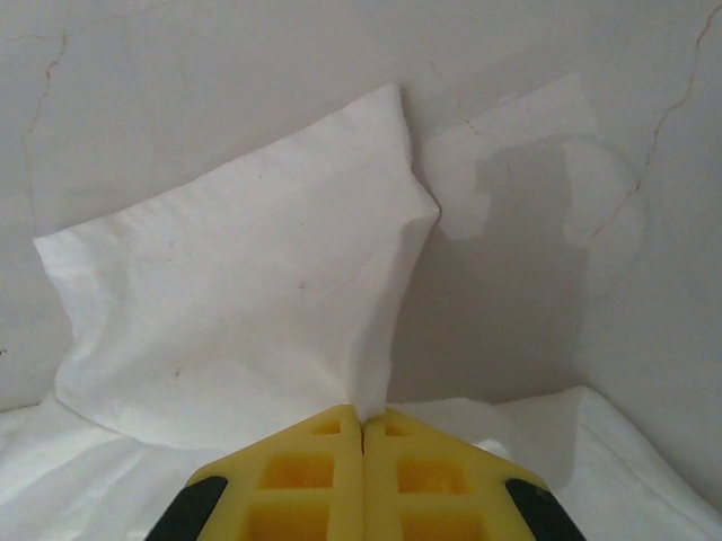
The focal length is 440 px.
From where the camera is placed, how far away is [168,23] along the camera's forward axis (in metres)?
0.173

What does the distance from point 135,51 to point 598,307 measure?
201 millimetres

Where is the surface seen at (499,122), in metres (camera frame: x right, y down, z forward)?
(0.045, -0.048, 0.142)

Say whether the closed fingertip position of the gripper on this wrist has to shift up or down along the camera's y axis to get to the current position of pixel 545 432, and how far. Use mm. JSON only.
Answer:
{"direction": "down", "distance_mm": 21}

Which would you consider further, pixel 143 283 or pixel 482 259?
pixel 143 283

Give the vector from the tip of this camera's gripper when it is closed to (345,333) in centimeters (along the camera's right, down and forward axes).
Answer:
(-0.6, -1.1, 7.0)

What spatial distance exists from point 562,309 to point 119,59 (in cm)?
19.9

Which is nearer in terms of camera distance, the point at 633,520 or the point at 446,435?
the point at 446,435

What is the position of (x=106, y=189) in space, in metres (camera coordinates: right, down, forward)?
(-0.114, -0.036, 0.198)

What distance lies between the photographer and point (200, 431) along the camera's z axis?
0.200 m

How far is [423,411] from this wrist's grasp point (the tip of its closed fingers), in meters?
0.077

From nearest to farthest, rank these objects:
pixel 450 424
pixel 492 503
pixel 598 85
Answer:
pixel 492 503 < pixel 598 85 < pixel 450 424

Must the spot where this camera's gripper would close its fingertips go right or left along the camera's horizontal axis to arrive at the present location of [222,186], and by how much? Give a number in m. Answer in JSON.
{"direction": "left", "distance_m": 0.056}

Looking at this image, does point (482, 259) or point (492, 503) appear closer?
point (492, 503)

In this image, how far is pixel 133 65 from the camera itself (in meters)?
0.182

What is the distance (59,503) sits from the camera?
0.241m

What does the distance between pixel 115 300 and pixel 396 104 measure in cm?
15.3

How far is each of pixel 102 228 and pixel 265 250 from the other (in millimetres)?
84

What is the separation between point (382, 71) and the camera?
0.151m

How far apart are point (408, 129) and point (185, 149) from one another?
93mm

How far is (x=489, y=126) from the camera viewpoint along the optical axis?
144mm

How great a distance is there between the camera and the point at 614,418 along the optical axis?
143mm

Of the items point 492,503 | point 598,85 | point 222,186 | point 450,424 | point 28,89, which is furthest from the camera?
point 28,89

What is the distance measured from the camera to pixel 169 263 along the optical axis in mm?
191

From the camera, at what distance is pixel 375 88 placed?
15.3cm

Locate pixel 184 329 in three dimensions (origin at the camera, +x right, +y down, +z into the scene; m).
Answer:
(-0.076, 0.026, 0.193)

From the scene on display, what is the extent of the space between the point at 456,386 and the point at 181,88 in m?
0.158
